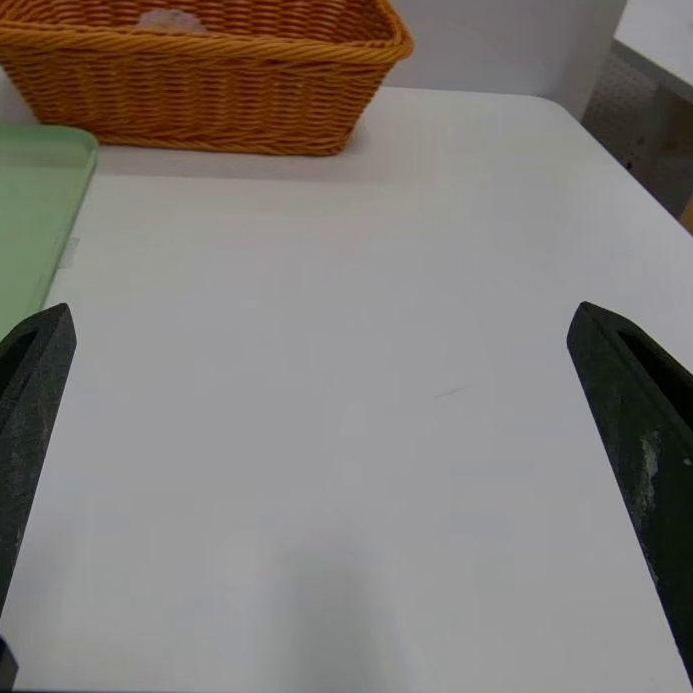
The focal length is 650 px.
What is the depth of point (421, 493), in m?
0.256
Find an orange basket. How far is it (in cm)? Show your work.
Position in the image: (260, 86)
Edges: (6, 71), (388, 71)
Apparent size = 388 - 6 = 382 px
Real size ≈ 25.3 cm
Distance from the camera = focal length × real size / apparent size = 650 × 25.3 / 382 = 43.0 cm
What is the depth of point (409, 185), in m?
0.457
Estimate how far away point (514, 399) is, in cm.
29.9
